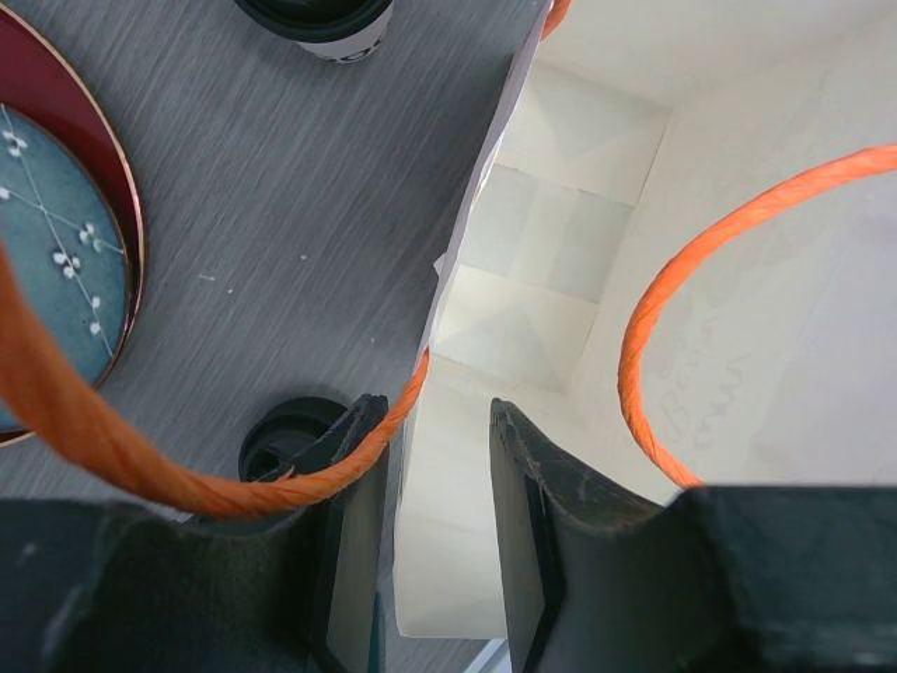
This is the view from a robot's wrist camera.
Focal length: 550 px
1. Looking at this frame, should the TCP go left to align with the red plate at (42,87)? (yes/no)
yes
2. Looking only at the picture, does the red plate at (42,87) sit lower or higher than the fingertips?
higher
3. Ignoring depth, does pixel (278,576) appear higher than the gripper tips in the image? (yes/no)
no
